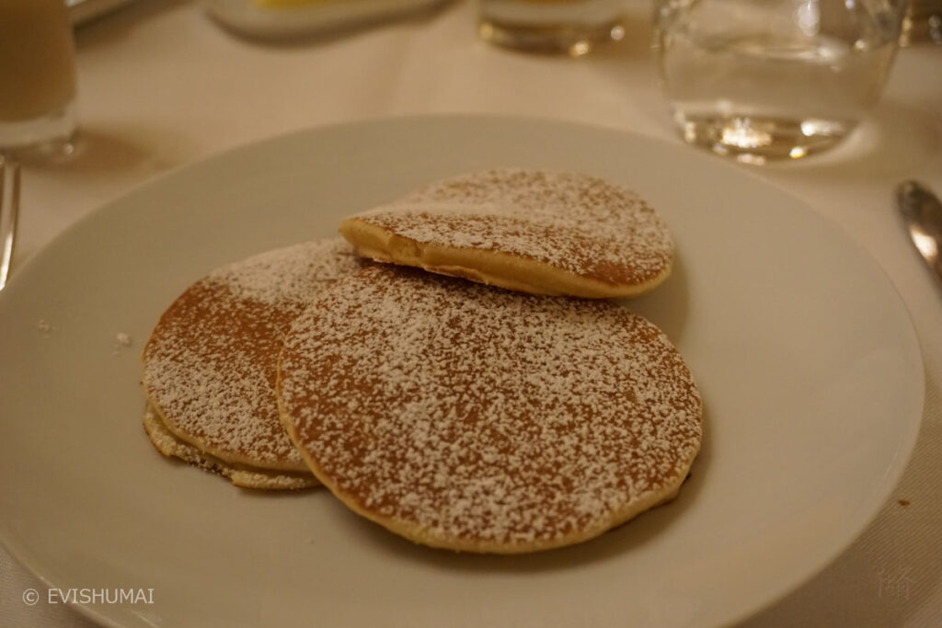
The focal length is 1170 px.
The physical length of the stack of pancakes at (x=444, y=365) comes to roughly 0.148 m.
Judging by eye, the pancake at (x=484, y=409) is 0.308 m from the camera.
